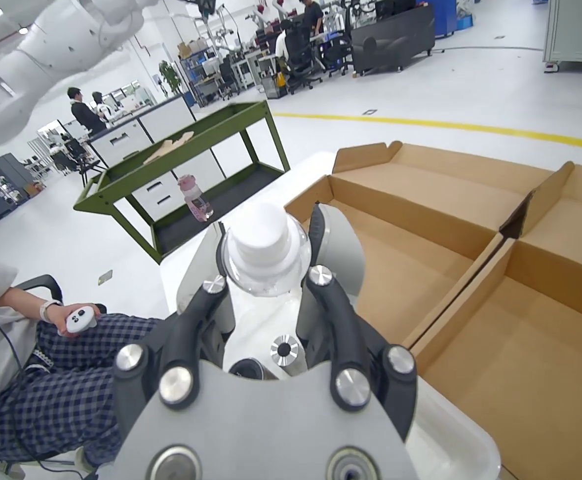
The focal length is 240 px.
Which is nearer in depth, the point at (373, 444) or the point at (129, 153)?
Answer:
the point at (373, 444)
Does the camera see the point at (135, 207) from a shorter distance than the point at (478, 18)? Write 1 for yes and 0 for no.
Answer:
1
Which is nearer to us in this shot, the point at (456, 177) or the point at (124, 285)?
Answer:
the point at (456, 177)
